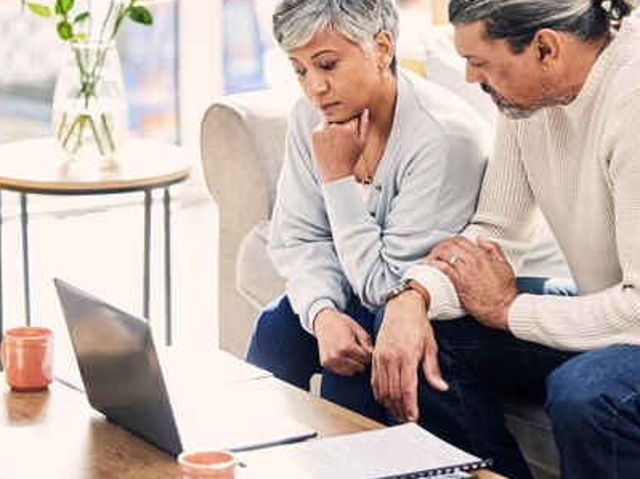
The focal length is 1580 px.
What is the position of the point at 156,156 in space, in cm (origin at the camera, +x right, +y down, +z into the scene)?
(-34, -17, 326)

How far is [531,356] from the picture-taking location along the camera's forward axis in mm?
2271

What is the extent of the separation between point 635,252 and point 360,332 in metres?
0.46

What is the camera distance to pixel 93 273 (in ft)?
14.1

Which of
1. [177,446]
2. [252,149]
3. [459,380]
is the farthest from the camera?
[252,149]

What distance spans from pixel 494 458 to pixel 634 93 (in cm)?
55

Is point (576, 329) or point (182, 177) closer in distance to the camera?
point (576, 329)

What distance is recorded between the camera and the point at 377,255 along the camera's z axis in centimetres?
240

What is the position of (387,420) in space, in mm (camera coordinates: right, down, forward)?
(101, 271, 2364)

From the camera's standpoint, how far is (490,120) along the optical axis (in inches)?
116

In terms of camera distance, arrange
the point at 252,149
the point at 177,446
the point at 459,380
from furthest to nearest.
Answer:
the point at 252,149, the point at 459,380, the point at 177,446

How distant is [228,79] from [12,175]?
2369 millimetres

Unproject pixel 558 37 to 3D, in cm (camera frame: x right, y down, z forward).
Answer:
(33, -28, 215)

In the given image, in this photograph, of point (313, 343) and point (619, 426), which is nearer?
point (619, 426)

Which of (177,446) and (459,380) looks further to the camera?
(459,380)

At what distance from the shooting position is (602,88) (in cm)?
217

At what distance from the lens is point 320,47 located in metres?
2.34

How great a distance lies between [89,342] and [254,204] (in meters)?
0.95

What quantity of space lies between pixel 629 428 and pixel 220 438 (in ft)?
1.72

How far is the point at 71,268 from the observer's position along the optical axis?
14.3 feet

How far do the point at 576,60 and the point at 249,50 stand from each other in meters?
3.28

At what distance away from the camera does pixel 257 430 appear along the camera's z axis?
1983mm

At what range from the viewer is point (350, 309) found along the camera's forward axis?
247 centimetres
